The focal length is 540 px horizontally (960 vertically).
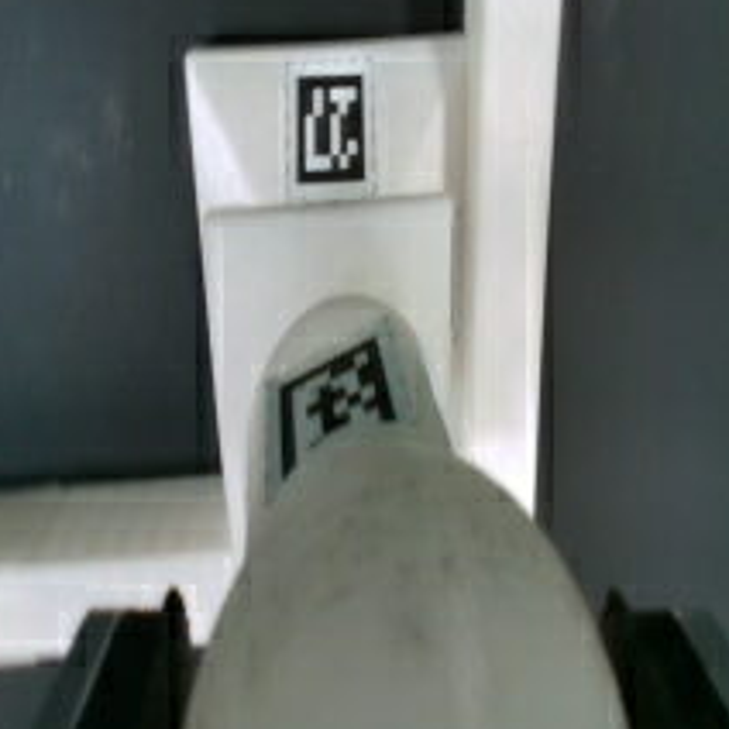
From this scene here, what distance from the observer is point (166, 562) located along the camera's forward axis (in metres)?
0.18

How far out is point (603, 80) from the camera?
17.8 cm

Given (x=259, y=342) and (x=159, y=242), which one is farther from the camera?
(x=159, y=242)

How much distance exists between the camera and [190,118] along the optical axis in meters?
0.17

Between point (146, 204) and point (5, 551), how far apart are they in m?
0.08

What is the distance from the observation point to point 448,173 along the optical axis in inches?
6.67

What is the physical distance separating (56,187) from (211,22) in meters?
0.06

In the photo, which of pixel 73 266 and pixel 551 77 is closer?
pixel 551 77

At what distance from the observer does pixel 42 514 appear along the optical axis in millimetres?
198

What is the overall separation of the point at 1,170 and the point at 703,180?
23.7cm

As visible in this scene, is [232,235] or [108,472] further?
[108,472]

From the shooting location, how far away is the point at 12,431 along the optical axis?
0.663ft

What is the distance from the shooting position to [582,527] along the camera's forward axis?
0.704 feet

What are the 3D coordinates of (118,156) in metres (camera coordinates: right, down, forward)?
(-0.082, -0.039, 0.181)

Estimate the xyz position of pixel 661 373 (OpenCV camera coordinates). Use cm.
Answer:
(11.0, 0.2, 20.1)

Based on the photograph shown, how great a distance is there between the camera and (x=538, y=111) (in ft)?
0.49

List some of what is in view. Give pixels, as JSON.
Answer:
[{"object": "bulb", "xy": [373, 531]}]

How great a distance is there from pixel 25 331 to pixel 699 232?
238 mm
